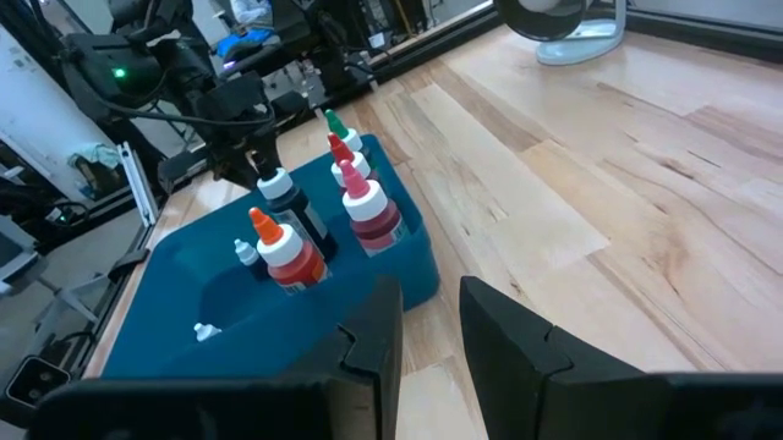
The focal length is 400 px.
Question: pointing line of jaws within 0.04 m of the small bottle at pixel [297, 269]
(yes/no)
Answer: No

Question: How far ahead of the fingertips, along the gripper's axis, is the small bottle at pixel [297, 269]? No need to be exact. Tell me briefly.
Answer: Something like 0.14 m.

